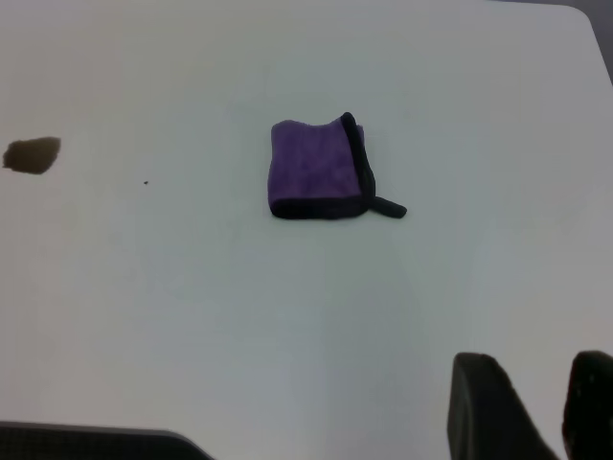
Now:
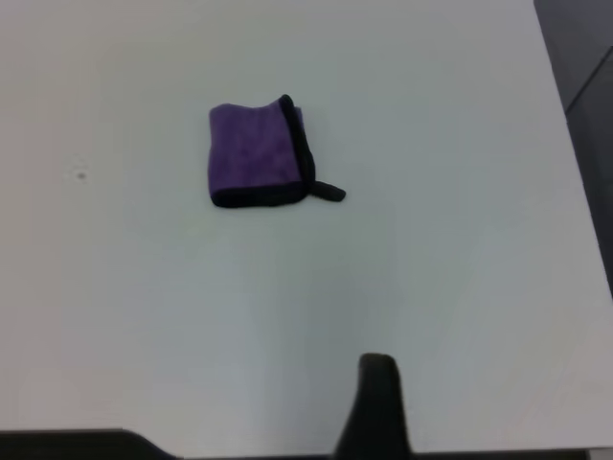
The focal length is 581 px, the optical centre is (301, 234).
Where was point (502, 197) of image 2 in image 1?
[571, 221]
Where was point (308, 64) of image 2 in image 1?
[370, 89]
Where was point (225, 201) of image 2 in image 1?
[284, 212]
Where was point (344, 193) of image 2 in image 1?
[405, 209]
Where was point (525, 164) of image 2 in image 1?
[594, 189]
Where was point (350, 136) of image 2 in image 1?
[411, 156]
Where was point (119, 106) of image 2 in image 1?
[184, 122]
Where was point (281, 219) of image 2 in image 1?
[339, 233]
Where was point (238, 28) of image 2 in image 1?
[301, 55]
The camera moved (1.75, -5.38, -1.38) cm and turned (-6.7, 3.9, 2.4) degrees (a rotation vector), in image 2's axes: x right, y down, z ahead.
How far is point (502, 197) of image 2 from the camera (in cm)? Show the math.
Match in image 1: (571, 221)
Lens distortion: small
Without the rotation = (571, 221) rotated by (6.7, -3.9, -2.4) degrees = (525, 144)
Shift in y = 144 - 197 = -53 px
Pixels from centre = 144 - 234 = -90 px
Depth = (focal length * move down - pixels from centre * move ahead) / shift = (581 * (-5.38) - (-90) * (-1.38)) / (-53) = (-3125.78 - 124.2) / (-53) = -3249.98 / (-53) = 61.3 cm
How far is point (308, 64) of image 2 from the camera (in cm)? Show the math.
Match in image 1: (370, 89)
Lens distortion: small
Without the rotation = (370, 89) rotated by (6.7, -3.9, -2.4) degrees = (324, 13)
Shift in y = 13 - 64 = -51 px
Pixels from centre = 13 - 234 = -221 px
Depth = (focal length * move down - pixels from centre * move ahead) / shift = (581 * (-5.38) - (-221) * (-1.38)) / (-51) = (-3125.78 - 304.98) / (-51) = -3430.76 / (-51) = 67.3 cm
